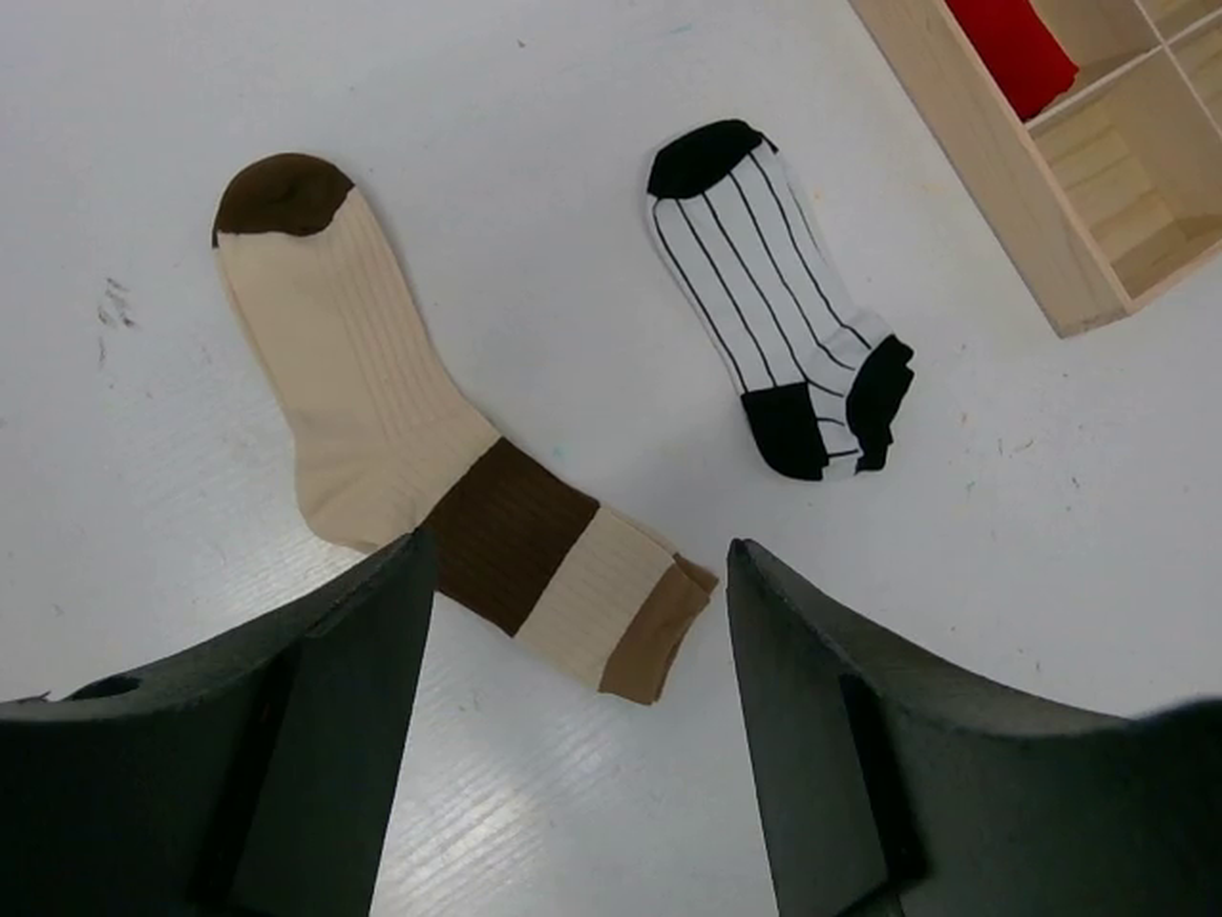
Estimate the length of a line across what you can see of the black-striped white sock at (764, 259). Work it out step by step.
Real size ≈ 20.0 cm
Opposite edges: (699, 128), (869, 468)
Size in pixels = √((869 − 699)² + (468 − 128)²) = 380 px
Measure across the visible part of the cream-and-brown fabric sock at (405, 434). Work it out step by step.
Real size ≈ 30.8 cm
Opposite edges: (214, 226), (650, 702)
Size in pixels = √((650 − 214)² + (702 − 226)²) = 646 px
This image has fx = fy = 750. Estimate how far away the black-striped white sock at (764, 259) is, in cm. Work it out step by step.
Distance = focal length × real size ÷ size in pixels = 750 × 20.0 ÷ 380 = 39.5 cm
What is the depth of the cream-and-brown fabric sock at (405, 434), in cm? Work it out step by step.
Distance = focal length × real size ÷ size in pixels = 750 × 30.8 ÷ 646 = 35.8 cm
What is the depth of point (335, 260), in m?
0.36
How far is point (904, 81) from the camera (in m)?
0.43
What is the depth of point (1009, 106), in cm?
40.8
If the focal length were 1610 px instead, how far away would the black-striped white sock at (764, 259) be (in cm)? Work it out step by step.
Distance = focal length × real size ÷ size in pixels = 1610 × 20.0 ÷ 380 = 84.7 cm
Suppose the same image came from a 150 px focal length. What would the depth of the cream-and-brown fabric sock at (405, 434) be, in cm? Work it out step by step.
Distance = focal length × real size ÷ size in pixels = 150 × 30.8 ÷ 646 = 7.2 cm
